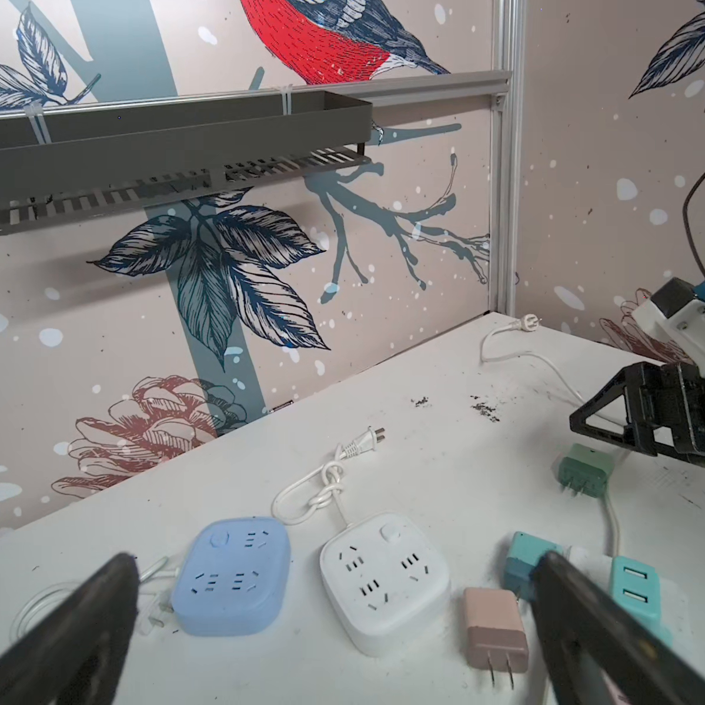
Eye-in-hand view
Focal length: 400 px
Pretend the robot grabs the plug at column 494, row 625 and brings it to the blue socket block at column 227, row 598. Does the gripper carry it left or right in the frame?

left

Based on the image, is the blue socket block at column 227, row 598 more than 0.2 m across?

no

